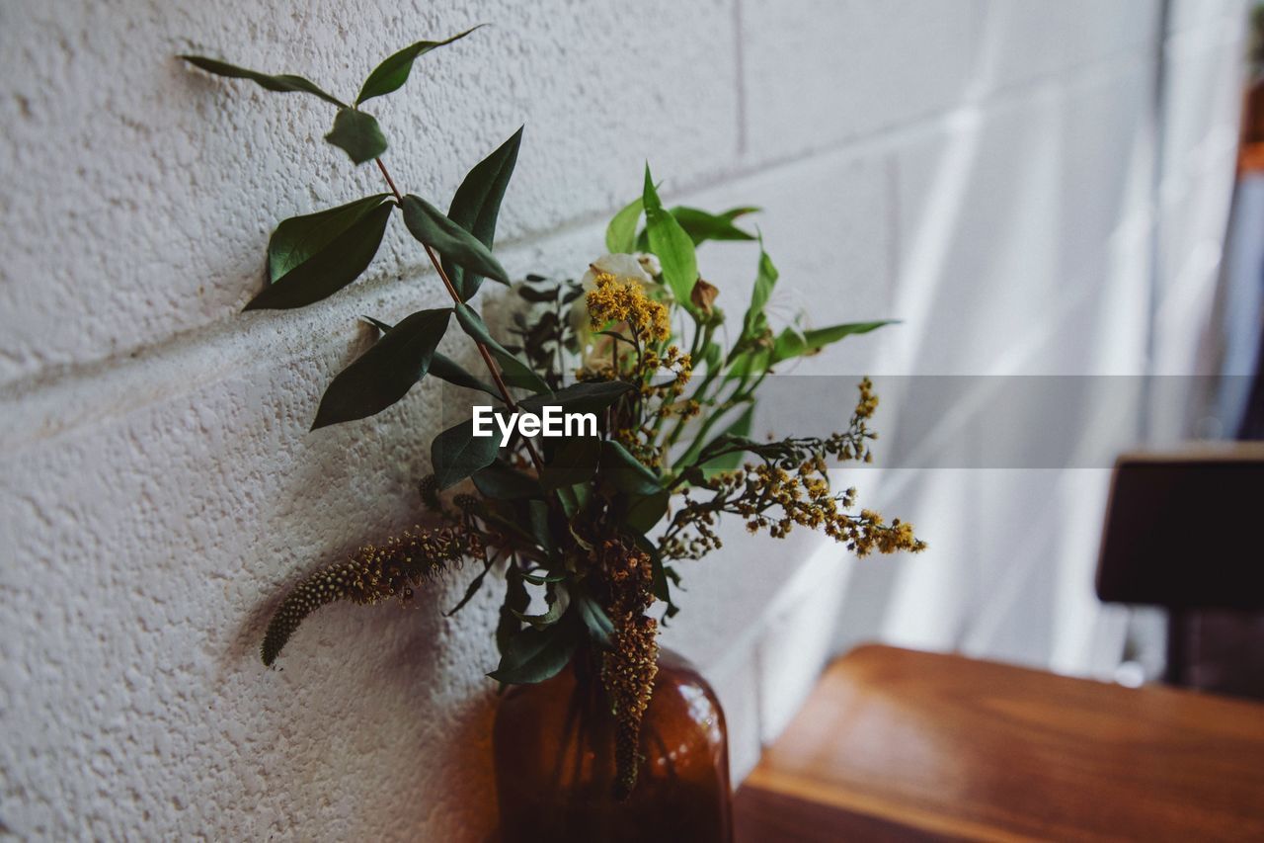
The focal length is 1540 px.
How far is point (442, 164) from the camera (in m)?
0.72
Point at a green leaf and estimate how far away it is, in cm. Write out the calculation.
Position in the image: (481, 208)
Opposite edges: (456, 292), (519, 127)
Span in pixels = sqrt((519 - 456)**2 + (292 - 127)**2) = 177 px
True span ~ 7.1 cm
Distance from the camera = focal length * true span / span in pixels = 1540 * 7.1 / 177 = 61.8 cm
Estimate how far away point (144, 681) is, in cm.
59.4
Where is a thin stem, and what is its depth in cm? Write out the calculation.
Position in the image: (456, 300)
Opposite edges: (378, 158), (542, 467)
Span in pixels = sqrt((542 - 378)**2 + (467 - 158)**2) = 350 px
True span ~ 14.8 cm
Distance from the camera = focal length * true span / span in pixels = 1540 * 14.8 / 350 = 65.1 cm
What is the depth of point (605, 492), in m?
0.67
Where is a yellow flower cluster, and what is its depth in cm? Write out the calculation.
Position in the image: (628, 654)
Opposite edges: (626, 797), (628, 548)
Span in pixels = sqrt((628 - 626)**2 + (797 - 548)**2) = 249 px
True span ~ 10.5 cm
Distance from the camera = focal length * true span / span in pixels = 1540 * 10.5 / 249 = 64.9 cm
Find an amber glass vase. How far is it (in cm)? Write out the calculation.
Position in the image: (585, 772)
Opposite edges: (496, 757), (726, 765)
Span in pixels = sqrt((726 - 496)**2 + (765 - 757)**2) = 230 px
True span ~ 10.8 cm
Distance from the camera = focal length * true span / span in pixels = 1540 * 10.8 / 230 = 72.3 cm
